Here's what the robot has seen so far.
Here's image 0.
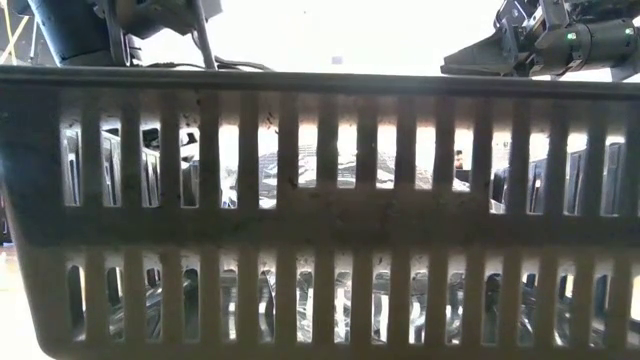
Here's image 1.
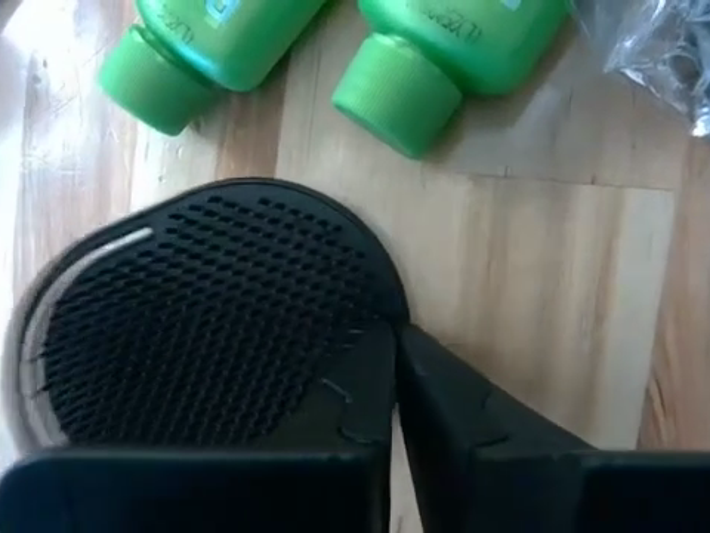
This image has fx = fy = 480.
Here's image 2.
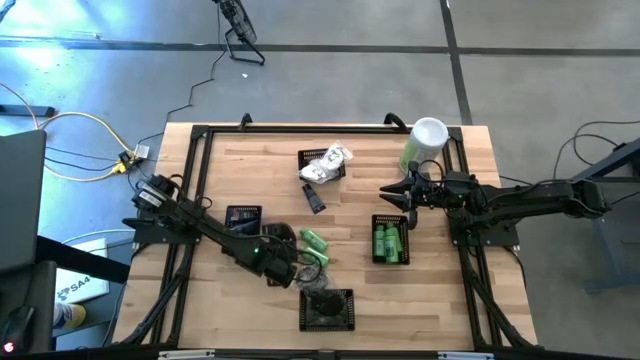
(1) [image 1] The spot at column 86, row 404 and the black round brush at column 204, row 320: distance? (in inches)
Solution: about 1.6 in
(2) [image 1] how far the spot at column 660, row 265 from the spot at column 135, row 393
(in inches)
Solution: about 4.8 in
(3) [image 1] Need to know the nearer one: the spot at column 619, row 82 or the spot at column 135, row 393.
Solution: the spot at column 619, row 82
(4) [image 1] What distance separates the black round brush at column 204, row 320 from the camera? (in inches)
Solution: about 4.5 in
